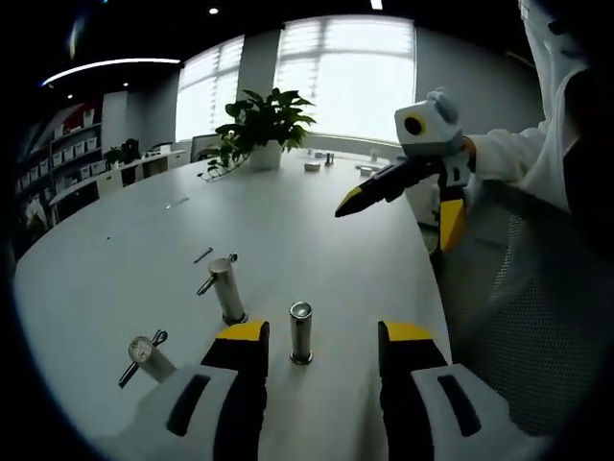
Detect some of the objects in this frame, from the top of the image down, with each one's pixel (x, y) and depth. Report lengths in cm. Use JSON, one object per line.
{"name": "green potted plant", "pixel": [262, 129], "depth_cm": 69.3}
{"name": "white plant pot", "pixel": [268, 157], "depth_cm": 75.8}
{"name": "white cabinet", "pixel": [175, 160], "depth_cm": 238.8}
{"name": "metal cylindrical pin", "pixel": [224, 285], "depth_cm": 14.2}
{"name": "metal cylindrical pin", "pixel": [300, 313], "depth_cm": 11.5}

